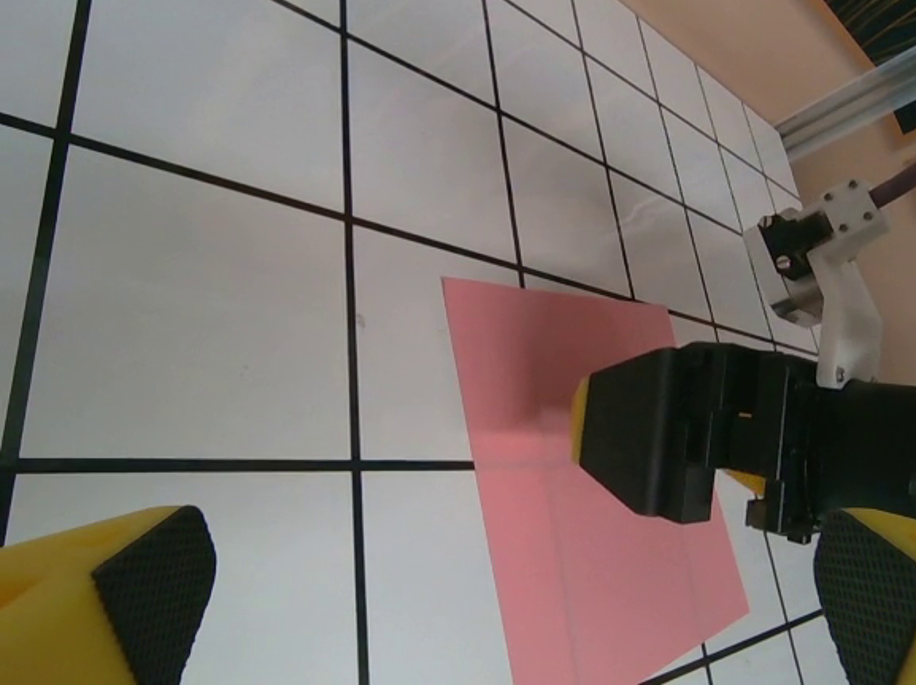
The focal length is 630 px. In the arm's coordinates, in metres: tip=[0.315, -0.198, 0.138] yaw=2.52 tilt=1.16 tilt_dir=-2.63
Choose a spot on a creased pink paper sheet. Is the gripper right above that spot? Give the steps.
Creased pink paper sheet: at (611, 590)
Spot straight below the gripper: (192, 593)
Error right in the picture: about 0.186 m
Error up in the picture: about 0.014 m
Picture right, in the arm's axes = (cos(yaw), sin(yaw)) = (cos(2.52), sin(2.52)) = (-0.813, 0.582)
Picture up, in the arm's axes = (-sin(yaw), cos(yaw)) = (-0.582, -0.813)
Move = error right * picture right + error up * picture up = 0.186 * (-0.813, 0.582) + 0.014 * (-0.582, -0.813) = (-0.159, 0.097) m
Target = tip + move = (0.315, -0.198) + (-0.159, 0.097) = (0.156, -0.101) m
Length of the move = sqrt((-0.159)^2 + 0.097^2) = 0.186 m
Lined up (within 0.02 m)? 0.186 >= 0.02, so no
